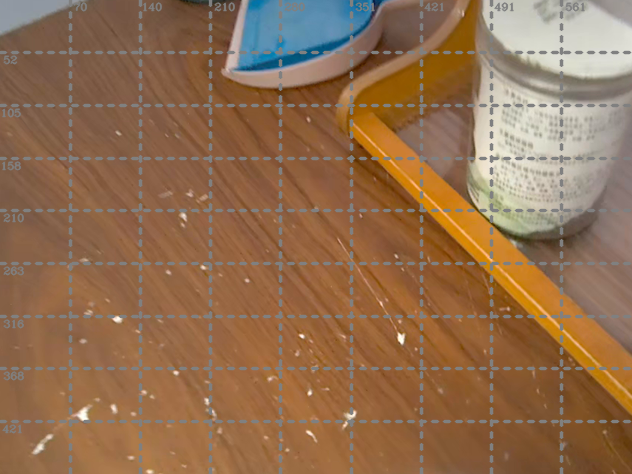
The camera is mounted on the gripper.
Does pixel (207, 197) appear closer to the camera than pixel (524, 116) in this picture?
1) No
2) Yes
1

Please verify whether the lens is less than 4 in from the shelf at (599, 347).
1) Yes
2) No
2

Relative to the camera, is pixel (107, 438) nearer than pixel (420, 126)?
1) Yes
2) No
1

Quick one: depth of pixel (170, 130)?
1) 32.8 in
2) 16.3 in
2

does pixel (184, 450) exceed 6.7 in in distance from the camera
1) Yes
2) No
1

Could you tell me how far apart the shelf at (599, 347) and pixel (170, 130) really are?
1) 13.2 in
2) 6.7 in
1

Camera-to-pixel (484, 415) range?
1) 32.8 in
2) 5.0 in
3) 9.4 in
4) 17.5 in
3

